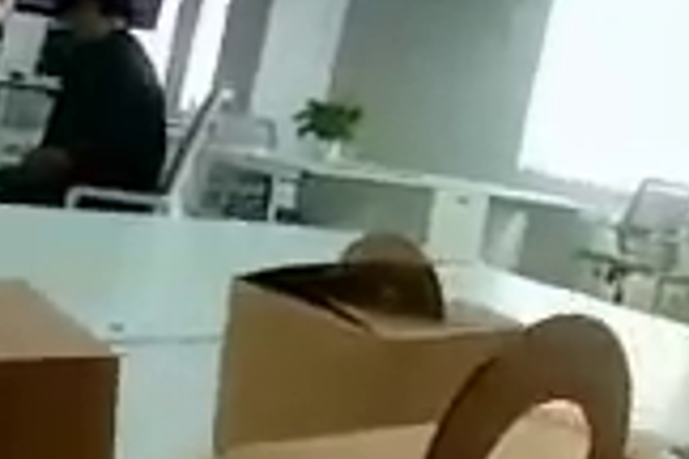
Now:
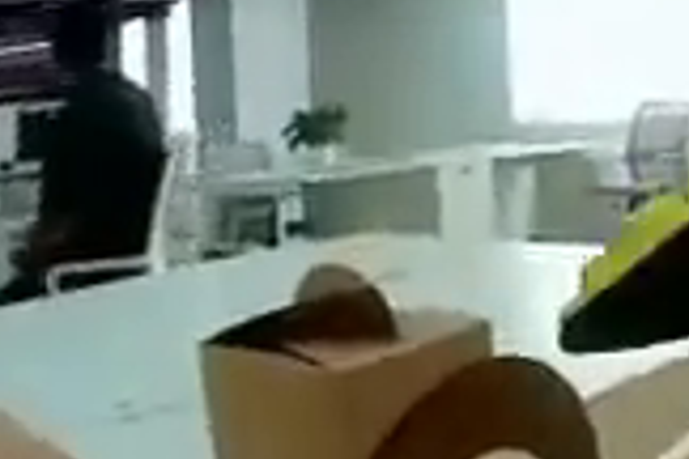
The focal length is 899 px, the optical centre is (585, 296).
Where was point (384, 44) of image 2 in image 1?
[412, 59]
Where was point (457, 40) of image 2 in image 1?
[484, 73]
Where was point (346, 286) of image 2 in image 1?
[402, 259]
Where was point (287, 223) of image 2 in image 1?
[278, 207]
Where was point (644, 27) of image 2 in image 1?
[668, 105]
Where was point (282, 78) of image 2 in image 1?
[306, 65]
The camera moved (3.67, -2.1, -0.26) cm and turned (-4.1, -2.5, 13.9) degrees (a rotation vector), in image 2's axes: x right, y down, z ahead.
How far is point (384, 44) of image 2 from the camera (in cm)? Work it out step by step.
Same point in image 1: (412, 59)
Lens distortion: too large to triangulate
Depth by eye ≈ 538.8 cm
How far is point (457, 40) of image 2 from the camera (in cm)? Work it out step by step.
Same point in image 1: (484, 73)
Lens distortion: too large to triangulate
Depth by eye ≈ 516.5 cm
